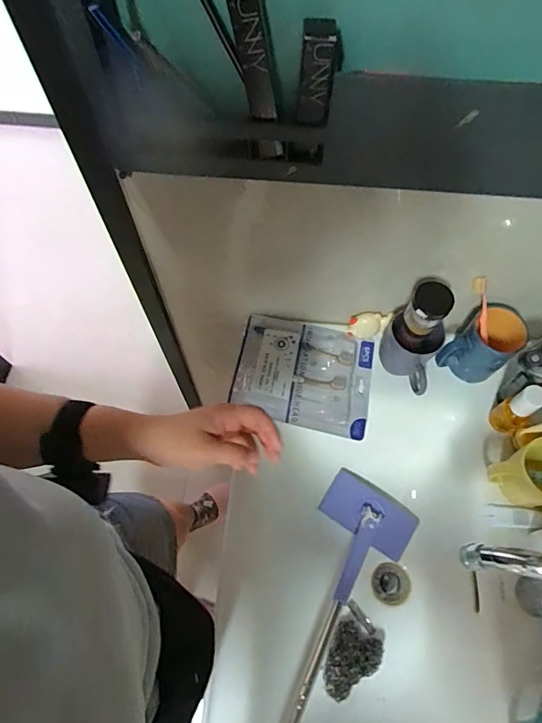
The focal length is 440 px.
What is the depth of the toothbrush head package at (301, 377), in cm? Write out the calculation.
Opposite edges: (237, 359), (370, 392)
True size ≈ 22.5 cm
Size in pixels = sqrt((370 - 237)^2 + (392 - 359)^2) = 137 px
Distance = focal length * true size / size in pixels = 440 * 22.5 / 137 = 72.3 cm
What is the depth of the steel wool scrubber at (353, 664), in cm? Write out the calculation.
Opposite edges: (359, 623), (333, 700)
True size ≈ 12.2 cm
Size in pixels = sqrt((359 - 333)^2 + (700 - 623)^2) = 81 px
Distance = focal length * true size / size in pixels = 440 * 12.2 / 81 = 66.3 cm
